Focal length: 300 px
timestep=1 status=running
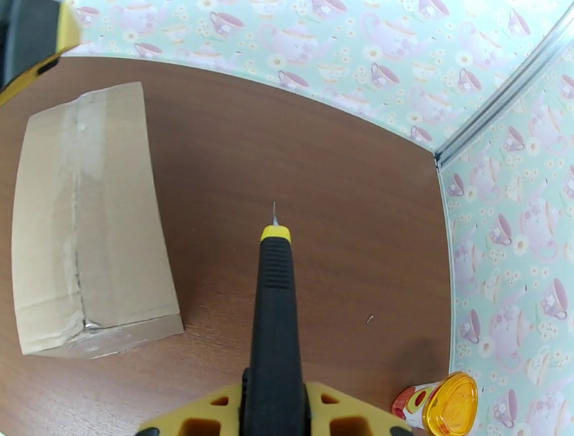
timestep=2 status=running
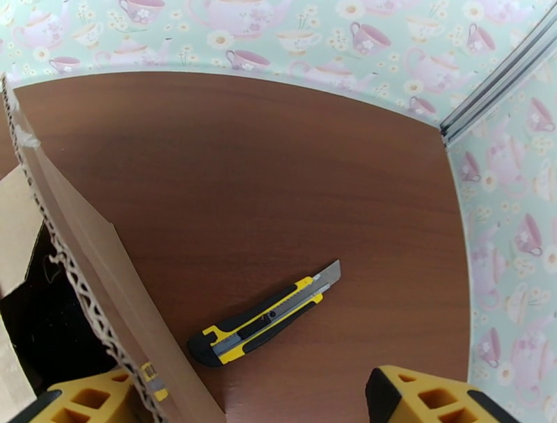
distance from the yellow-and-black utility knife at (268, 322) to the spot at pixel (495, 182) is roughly 43 cm
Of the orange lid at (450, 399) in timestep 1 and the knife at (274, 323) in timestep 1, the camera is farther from the orange lid.
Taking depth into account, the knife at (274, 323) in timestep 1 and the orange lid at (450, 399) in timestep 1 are 32 cm apart.
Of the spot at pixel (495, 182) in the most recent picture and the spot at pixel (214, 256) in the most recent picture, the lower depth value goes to the spot at pixel (214, 256) in the most recent picture.
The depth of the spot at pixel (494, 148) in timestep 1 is 48 cm.
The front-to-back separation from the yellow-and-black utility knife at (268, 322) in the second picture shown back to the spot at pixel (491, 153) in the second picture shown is 10 cm.
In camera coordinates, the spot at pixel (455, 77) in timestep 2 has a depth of 36 cm.
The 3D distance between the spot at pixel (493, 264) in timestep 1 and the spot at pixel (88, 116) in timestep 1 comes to 64 cm.
